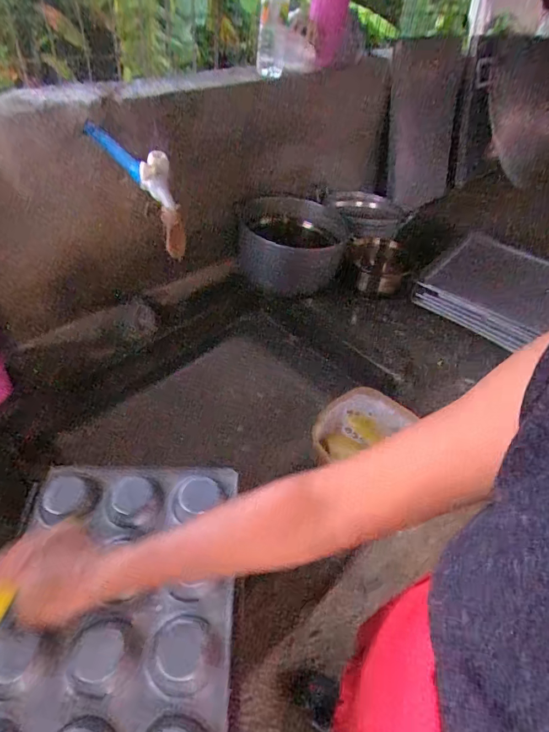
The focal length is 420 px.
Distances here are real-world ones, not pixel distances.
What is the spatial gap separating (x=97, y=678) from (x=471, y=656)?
1.136 feet

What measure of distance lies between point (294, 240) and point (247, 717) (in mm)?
1181

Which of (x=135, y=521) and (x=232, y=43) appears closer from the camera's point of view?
(x=135, y=521)

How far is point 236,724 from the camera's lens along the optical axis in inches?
39.26

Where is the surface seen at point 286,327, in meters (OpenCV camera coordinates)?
(0.028, -0.091, 1.012)

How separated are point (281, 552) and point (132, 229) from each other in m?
0.706

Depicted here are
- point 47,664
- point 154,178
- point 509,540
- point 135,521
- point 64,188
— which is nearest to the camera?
point 509,540

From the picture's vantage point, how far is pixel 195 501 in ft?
1.635

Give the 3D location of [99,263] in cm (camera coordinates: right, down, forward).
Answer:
(-35.7, -20.9, 86.5)

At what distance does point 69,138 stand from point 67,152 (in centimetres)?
2.6

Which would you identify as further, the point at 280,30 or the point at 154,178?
the point at 280,30

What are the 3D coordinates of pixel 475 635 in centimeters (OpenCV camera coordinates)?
(10.4, 14.0, 22.1)

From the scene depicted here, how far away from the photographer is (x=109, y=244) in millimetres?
850

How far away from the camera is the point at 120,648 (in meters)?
0.408

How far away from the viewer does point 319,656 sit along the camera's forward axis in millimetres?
1106

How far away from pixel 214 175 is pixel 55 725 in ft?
2.988

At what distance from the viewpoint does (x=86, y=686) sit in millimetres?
389

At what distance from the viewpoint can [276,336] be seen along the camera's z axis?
1.001 meters

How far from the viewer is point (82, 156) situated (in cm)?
72.8

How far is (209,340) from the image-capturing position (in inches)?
40.07

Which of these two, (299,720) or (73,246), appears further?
(299,720)

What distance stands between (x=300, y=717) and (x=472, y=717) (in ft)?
3.480

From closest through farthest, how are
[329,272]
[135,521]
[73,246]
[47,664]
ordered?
1. [47,664]
2. [135,521]
3. [73,246]
4. [329,272]
